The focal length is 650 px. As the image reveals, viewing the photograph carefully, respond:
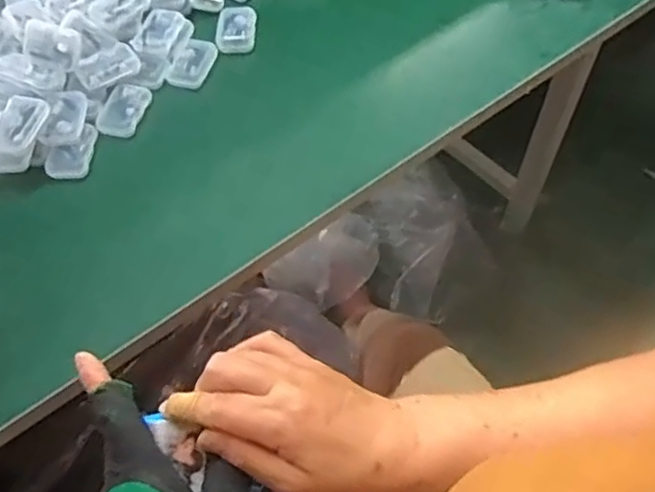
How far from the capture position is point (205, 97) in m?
0.601

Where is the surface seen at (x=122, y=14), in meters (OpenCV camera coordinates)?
(-0.190, -0.215, 0.592)

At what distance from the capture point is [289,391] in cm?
38.3

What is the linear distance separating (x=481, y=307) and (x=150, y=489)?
1012 millimetres

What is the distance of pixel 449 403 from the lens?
42.2 cm

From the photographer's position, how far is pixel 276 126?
1.991ft

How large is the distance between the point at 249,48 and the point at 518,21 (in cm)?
26.6

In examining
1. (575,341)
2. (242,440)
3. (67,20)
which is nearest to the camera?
(242,440)

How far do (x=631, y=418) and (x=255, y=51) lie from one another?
0.444 metres

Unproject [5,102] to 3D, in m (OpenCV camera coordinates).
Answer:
(-0.274, -0.122, 0.536)

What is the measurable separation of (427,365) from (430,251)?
569mm

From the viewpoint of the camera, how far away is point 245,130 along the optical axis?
605 mm

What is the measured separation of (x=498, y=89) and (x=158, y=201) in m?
0.332

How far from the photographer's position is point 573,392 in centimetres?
42.3

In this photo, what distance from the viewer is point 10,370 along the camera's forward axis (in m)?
0.511

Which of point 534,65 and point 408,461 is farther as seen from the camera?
point 534,65

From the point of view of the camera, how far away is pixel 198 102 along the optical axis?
0.599 meters

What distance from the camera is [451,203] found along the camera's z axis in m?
1.304

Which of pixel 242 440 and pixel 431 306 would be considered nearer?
pixel 242 440

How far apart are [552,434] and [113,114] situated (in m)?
0.434

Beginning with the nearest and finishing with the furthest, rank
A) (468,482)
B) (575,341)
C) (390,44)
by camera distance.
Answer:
(468,482) → (390,44) → (575,341)

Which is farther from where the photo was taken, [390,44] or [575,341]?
[575,341]

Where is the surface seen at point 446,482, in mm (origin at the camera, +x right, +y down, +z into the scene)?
(71, 142, 398)
